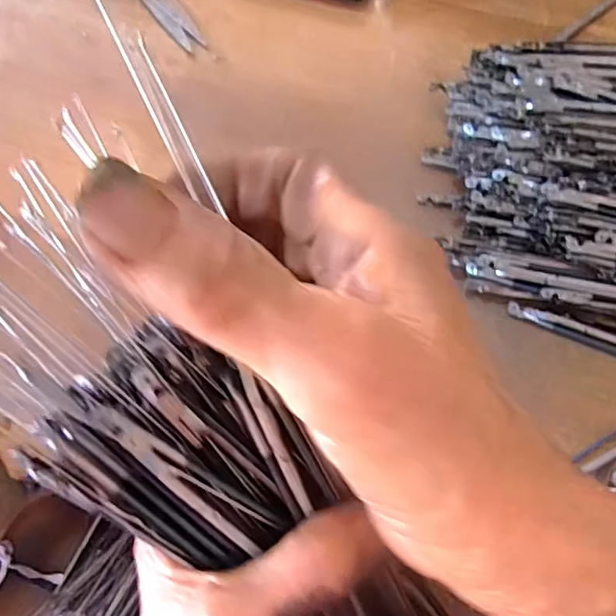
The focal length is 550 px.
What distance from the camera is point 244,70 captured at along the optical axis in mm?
417

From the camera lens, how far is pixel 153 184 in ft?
0.363

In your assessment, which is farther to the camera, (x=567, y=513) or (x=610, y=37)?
(x=610, y=37)

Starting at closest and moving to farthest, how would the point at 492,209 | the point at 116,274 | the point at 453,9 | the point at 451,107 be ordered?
the point at 116,274 < the point at 492,209 < the point at 451,107 < the point at 453,9

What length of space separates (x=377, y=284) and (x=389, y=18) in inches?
14.08

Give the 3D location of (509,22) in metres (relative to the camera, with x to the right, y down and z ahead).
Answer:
(0.148, -0.205, 0.409)

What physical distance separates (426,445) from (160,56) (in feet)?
1.317

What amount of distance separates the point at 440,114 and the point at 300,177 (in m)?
0.252

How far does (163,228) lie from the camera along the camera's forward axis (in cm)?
10.8

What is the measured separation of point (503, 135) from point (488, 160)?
0.017 m

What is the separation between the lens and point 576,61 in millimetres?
350

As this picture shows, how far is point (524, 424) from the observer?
11.6 cm

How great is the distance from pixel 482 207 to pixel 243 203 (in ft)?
0.665

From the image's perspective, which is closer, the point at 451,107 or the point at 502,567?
the point at 502,567

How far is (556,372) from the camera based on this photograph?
0.301 m

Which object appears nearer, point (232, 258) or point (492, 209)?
point (232, 258)

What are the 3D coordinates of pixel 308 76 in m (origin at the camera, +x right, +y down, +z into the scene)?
(0.003, -0.160, 0.407)

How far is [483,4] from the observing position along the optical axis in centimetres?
41.8

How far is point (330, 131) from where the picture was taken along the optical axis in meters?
0.383

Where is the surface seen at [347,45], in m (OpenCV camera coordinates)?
(0.031, -0.186, 0.417)

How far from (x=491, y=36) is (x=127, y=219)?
0.387 m

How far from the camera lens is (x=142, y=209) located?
0.107m

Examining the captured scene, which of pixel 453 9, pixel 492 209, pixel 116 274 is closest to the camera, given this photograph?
pixel 116 274
